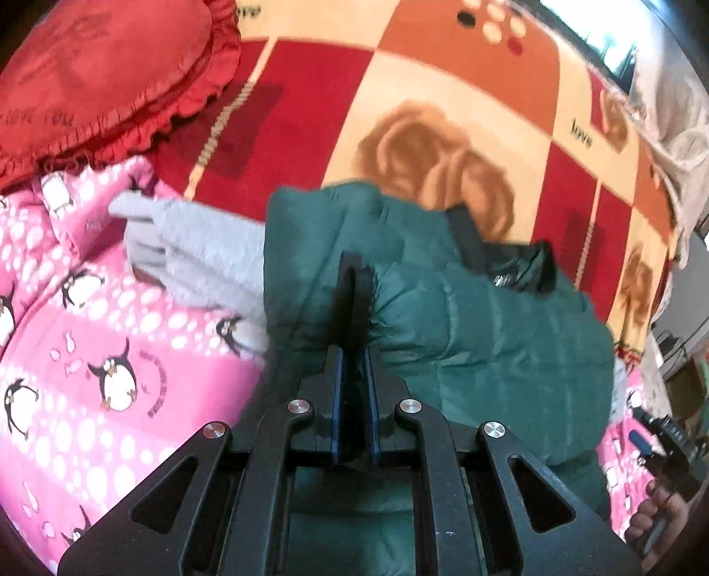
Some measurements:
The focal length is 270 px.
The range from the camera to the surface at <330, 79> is 24.5 centimetres.
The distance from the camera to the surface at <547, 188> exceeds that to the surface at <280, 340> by 12.7 centimetres.
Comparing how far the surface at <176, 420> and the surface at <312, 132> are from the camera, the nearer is the surface at <176, 420>.
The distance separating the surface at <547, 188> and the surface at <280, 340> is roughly 37.7 centimetres.
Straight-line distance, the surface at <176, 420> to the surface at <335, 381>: 13.0 centimetres.
